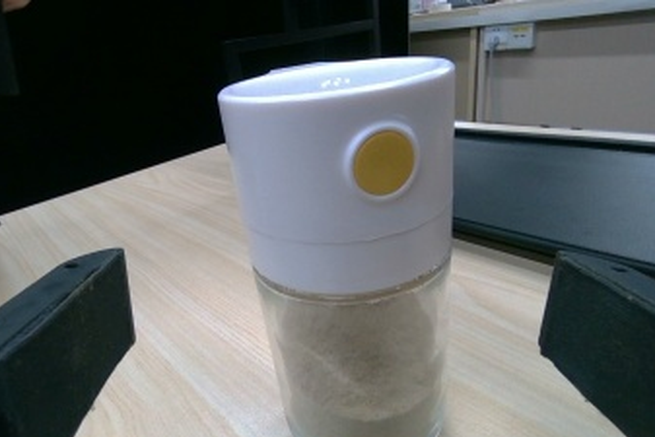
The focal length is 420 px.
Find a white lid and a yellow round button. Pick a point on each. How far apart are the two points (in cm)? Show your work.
White lid: pixel (339, 127), depth ≈ 8.1 cm
Yellow round button: pixel (385, 156), depth ≈ 8.4 cm
Gap across the image ≈ 1.1 cm
Depth gap = 8.4 - 8.1 = 0.3 cm
Total distance = √(gap across the image² + depth gap²) = √(1.1² + 0.3²) = 1.1 cm
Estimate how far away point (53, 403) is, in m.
0.065
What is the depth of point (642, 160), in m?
0.341
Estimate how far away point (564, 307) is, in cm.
8.5
